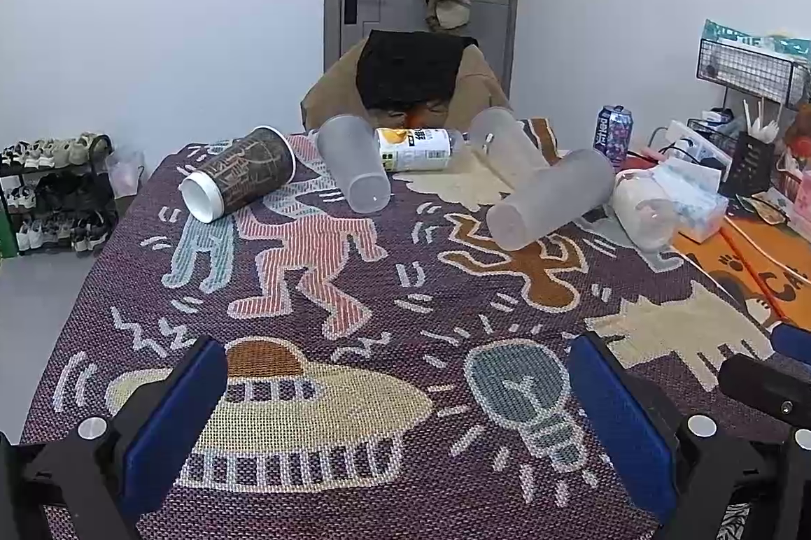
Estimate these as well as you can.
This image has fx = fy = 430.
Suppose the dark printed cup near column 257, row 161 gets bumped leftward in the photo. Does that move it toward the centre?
no

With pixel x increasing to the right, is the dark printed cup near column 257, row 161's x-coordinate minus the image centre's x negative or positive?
negative

